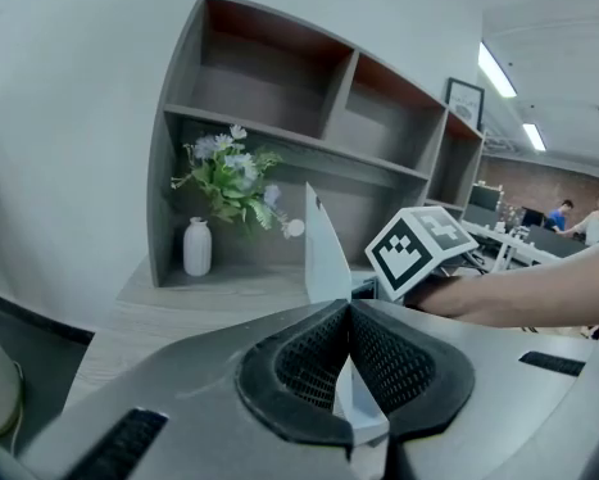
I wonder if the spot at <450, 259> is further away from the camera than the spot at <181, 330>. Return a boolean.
false
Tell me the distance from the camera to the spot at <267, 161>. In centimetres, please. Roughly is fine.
34 centimetres
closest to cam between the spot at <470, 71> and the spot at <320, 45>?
the spot at <320, 45>
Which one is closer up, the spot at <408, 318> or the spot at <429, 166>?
the spot at <408, 318>
